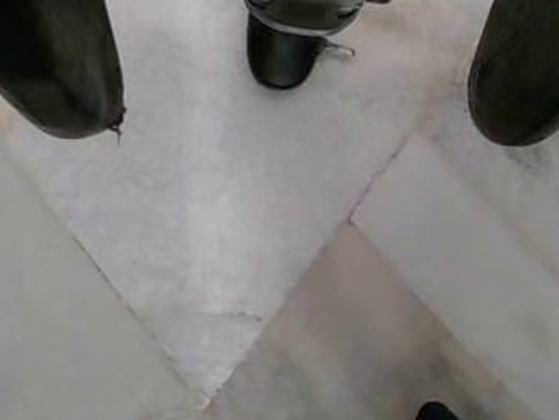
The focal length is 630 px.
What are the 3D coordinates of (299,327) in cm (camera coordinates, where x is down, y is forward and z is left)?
(11.3, 61.6, -1.8)

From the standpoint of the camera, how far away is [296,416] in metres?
0.62

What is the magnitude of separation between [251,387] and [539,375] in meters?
0.29

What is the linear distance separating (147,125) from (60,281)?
17.2 centimetres

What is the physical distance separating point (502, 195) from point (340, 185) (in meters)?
0.16

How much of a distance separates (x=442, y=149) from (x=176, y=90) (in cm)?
26.9

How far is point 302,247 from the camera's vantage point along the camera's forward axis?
61.4cm

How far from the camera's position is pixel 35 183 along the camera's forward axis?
1.972 feet

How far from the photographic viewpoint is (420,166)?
0.62 meters

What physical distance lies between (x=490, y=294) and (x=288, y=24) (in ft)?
1.16

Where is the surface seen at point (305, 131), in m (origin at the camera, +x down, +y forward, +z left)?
(-0.078, 0.610, -0.024)

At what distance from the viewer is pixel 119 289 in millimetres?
607

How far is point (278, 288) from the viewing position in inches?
24.17

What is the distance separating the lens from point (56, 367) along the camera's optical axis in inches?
23.88

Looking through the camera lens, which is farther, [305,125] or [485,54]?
[305,125]

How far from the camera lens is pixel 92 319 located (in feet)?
1.99

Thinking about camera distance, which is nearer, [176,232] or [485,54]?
[485,54]

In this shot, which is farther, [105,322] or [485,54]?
[105,322]

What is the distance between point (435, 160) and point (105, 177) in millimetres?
323

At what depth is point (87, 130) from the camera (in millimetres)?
97

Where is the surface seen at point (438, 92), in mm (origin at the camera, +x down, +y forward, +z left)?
(-118, 614, -157)
